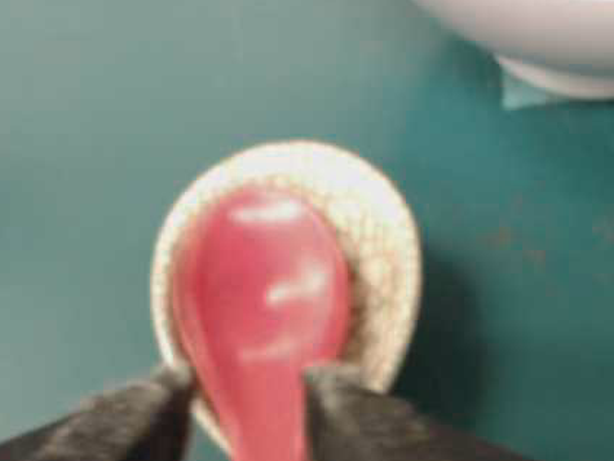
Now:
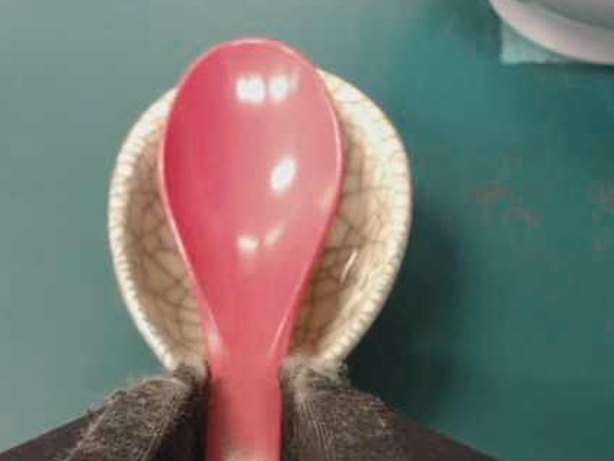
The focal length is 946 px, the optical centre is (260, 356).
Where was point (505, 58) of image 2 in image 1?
[507, 104]
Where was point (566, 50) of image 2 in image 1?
[566, 90]
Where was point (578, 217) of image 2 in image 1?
[584, 252]
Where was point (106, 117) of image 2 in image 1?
[147, 199]
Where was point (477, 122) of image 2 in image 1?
[485, 169]
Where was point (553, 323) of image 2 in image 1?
[565, 357]
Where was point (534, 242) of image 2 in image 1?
[544, 280]
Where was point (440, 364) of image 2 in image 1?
[463, 404]
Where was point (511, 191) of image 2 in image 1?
[520, 233]
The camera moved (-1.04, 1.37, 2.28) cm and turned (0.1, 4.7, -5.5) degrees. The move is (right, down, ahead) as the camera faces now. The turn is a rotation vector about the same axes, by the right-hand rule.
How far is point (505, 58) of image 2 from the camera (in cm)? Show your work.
Match in image 1: (507, 104)
Lens distortion: small
Without the rotation = (507, 104) rotated by (-0.1, -4.7, 5.5) degrees = (448, 131)
Shift in y = 131 − 58 = 73 px
Pixels from centre = 131 − 356 = -225 px
Depth = (focal length × move down − pixels from centre × move ahead) ÷ shift = (946 × 1.37 − (-225) × 2.28) ÷ 73 = (1296.02 − (-513)) ÷ 73 = 1809.02 ÷ 73 = 24.8 cm
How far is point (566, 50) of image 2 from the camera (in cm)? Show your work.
Match in image 1: (566, 90)
Lens distortion: small
Without the rotation = (566, 90) rotated by (-0.1, -4.7, 5.5) degrees = (505, 124)
Shift in y = 124 − 50 = 74 px
Pixels from centre = 124 − 356 = -232 px
Depth = (focal length × move down − pixels from centre × move ahead) ÷ shift = (946 × 1.37 − (-232) × 2.28) ÷ 74 = (1296.02 − (-528.96)) ÷ 74 = 1824.98 ÷ 74 = 24.7 cm
